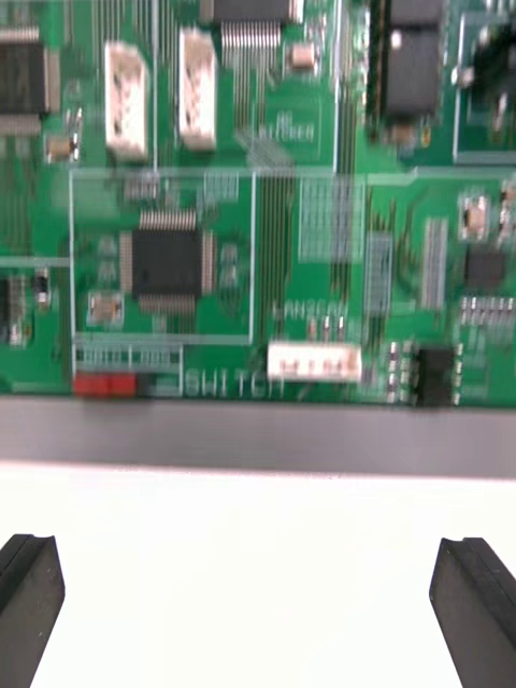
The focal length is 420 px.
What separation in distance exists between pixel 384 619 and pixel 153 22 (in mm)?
259

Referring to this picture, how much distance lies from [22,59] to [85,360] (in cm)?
4.2

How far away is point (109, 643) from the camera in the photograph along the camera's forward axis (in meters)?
0.23

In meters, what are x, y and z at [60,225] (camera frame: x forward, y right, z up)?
(0.060, -0.027, 0.017)

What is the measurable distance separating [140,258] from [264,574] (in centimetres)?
20.8

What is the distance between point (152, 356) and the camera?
62mm

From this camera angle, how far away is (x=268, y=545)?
21.7 centimetres

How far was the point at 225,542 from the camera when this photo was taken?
0.22 m

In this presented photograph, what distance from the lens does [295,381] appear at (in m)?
0.06

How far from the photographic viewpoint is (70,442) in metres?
0.06

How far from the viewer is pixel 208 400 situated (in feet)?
0.20

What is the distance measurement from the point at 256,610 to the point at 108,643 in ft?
0.28

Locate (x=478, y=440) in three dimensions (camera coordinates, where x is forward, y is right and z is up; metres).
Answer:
(0.060, 0.032, -0.014)

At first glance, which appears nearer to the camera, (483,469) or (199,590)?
(483,469)

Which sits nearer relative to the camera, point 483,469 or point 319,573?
point 483,469

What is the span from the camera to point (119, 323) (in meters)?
0.06

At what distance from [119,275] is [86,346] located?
1.2 cm

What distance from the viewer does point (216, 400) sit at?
6.2cm

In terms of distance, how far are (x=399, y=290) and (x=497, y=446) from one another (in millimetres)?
27

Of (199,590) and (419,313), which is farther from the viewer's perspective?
(199,590)

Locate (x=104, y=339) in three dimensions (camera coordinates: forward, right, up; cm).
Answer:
(6.2, -2.2, 0.1)
